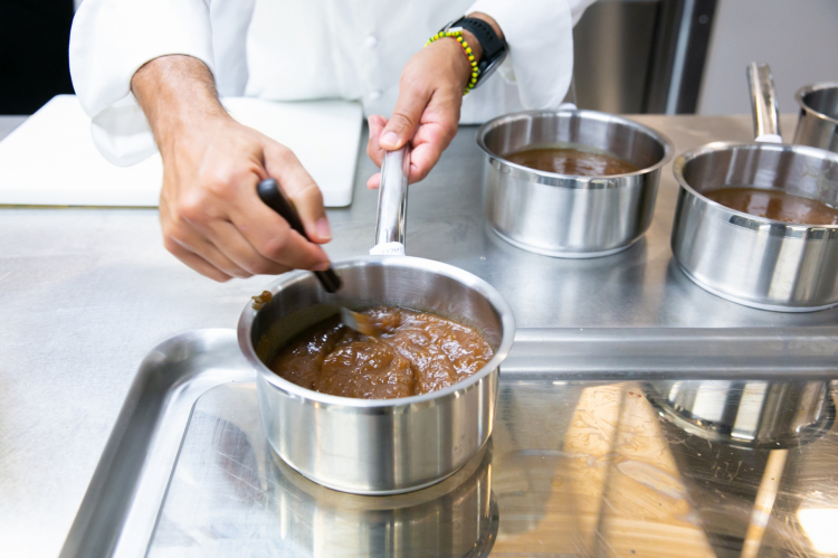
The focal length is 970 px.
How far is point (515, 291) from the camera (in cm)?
73.8
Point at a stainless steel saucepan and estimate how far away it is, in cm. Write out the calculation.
Location: (379, 425)
Endpoints: (355, 492), (406, 153)
Apparent size = sqrt((406 - 355)^2 + (492 - 153)^2) = 343 px
Physical size: about 19.2 cm
Depth = focal length * physical size / apparent size = 970 * 19.2 / 343 = 54.3 cm
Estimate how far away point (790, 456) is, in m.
0.618
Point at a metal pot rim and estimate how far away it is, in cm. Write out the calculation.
Location: (397, 402)
Endpoints: (245, 355), (513, 321)
Apparent size = sqrt((513 - 245)^2 + (355 - 321)^2) = 270 px
Physical size: about 14.9 cm
Depth = focal length * physical size / apparent size = 970 * 14.9 / 270 = 53.5 cm
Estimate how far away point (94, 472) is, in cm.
56.3
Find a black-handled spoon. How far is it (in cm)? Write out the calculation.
Location: (294, 220)
Endpoints: (264, 180), (336, 291)
Apparent size = sqrt((336 - 264)^2 + (291 - 180)^2) = 132 px
Physical size: about 7.3 cm
Depth = focal length * physical size / apparent size = 970 * 7.3 / 132 = 53.6 cm
